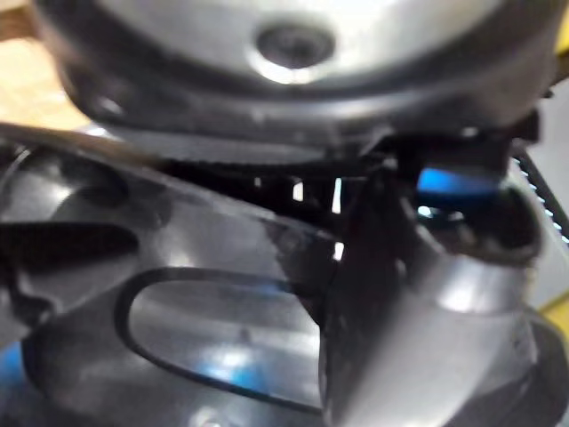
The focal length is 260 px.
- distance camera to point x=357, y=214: 6 centimeters
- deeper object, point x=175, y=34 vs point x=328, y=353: point x=328, y=353
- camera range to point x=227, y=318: 13 centimeters
